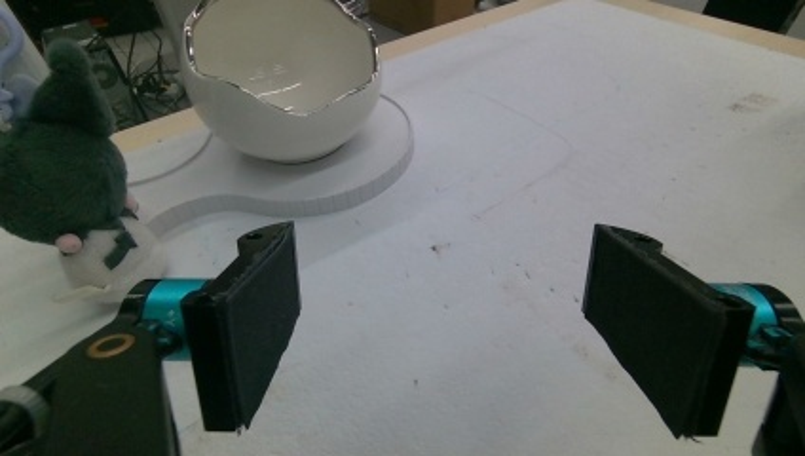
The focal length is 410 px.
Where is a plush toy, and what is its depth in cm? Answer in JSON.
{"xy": [69, 204], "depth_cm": 19.3}
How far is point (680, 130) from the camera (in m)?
0.357
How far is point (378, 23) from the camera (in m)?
2.360
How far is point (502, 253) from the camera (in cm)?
25.8
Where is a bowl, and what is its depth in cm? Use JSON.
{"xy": [280, 63], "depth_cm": 33.1}
